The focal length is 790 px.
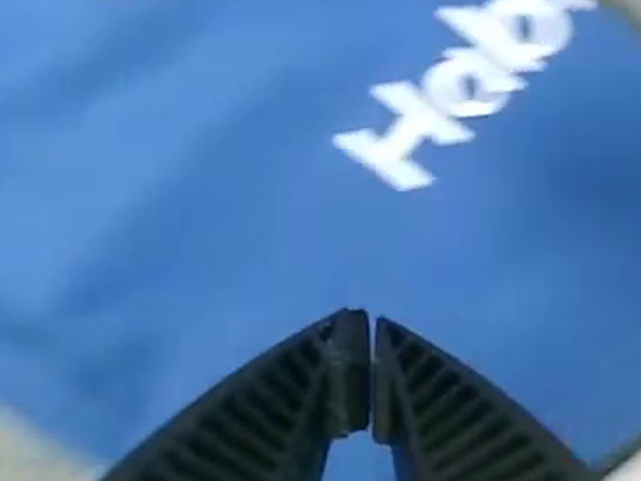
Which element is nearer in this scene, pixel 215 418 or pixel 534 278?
pixel 215 418

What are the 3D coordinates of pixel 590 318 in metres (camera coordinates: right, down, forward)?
(0.065, 0.019, 0.185)

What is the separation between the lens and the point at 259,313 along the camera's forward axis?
192mm

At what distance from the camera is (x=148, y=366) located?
0.200m

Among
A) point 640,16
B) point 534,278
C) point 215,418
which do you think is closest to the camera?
point 215,418

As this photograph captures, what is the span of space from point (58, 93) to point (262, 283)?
0.060m

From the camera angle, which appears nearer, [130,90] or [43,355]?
[130,90]

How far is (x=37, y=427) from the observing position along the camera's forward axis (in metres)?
0.210

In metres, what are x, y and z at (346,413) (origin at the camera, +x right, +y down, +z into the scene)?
(0.004, 0.026, 0.121)

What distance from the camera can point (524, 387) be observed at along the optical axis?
19.5 cm

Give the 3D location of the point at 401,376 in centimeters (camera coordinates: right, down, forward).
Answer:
(1.2, 2.0, 11.7)

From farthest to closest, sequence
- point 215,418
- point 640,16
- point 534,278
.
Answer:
1. point 534,278
2. point 640,16
3. point 215,418

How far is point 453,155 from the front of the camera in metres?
0.172

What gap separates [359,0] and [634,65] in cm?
6.0

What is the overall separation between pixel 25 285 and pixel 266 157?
0.064 metres

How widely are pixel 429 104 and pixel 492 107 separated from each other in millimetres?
14

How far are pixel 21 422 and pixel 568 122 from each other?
0.496ft

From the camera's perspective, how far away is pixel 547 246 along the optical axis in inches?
7.03

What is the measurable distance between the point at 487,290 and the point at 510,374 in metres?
0.025

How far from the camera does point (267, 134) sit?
17.3cm

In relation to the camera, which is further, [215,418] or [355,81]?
[355,81]

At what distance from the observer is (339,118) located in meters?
0.170

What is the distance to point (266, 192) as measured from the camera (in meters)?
0.179
